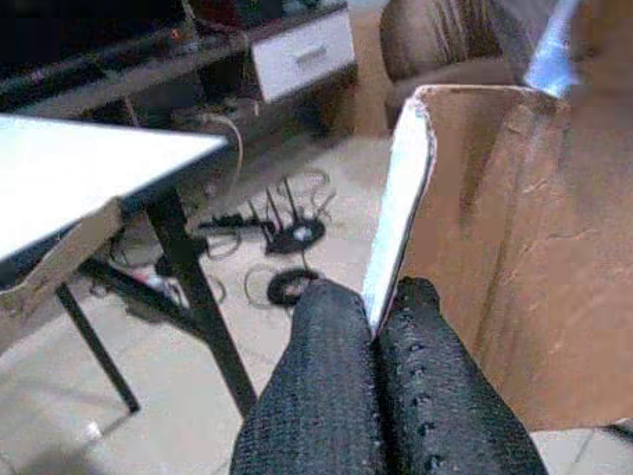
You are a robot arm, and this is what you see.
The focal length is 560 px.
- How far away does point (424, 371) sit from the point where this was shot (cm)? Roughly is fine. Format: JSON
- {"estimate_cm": 7}
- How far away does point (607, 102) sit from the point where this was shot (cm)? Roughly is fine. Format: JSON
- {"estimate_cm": 13}
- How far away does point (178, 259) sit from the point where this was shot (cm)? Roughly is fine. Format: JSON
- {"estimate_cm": 64}
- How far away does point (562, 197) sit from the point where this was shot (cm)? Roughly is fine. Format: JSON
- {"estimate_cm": 14}
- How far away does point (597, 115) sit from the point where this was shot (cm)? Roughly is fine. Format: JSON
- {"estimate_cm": 13}
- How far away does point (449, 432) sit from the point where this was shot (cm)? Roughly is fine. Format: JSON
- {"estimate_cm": 6}
